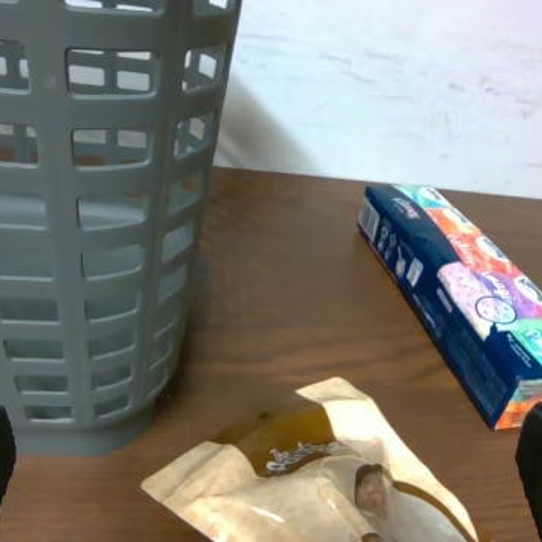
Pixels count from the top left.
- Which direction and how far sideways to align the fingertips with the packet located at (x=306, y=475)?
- Right by 1.9 cm.
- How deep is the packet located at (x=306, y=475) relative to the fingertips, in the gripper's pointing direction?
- 9.3 cm.
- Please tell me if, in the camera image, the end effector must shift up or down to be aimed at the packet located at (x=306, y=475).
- Down.
